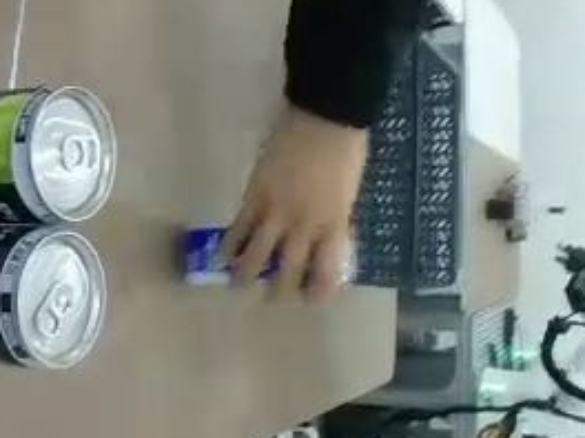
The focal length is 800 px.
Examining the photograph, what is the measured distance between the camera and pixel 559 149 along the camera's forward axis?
442.8 centimetres

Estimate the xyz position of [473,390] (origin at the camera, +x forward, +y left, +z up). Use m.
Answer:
(2.682, -0.627, -0.590)

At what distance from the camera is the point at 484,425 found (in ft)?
9.14

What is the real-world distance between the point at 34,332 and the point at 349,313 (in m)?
0.77

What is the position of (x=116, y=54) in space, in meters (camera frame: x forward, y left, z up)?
(0.582, 0.131, 0.125)

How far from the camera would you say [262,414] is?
810 mm

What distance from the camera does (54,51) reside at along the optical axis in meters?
0.52

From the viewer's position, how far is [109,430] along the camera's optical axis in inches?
22.46

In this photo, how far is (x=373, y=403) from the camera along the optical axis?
292.6cm

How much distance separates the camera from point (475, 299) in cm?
282.5

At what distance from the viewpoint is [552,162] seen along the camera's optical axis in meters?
4.44

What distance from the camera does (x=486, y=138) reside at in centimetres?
333.6

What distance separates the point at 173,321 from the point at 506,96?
3.52m

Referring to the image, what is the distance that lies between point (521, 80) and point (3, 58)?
442.0 centimetres

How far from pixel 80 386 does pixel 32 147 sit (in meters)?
0.29

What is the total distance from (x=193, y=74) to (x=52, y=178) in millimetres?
398

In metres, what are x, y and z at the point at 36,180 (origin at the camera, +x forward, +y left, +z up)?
(0.295, 0.097, 0.016)

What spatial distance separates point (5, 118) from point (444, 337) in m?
2.89
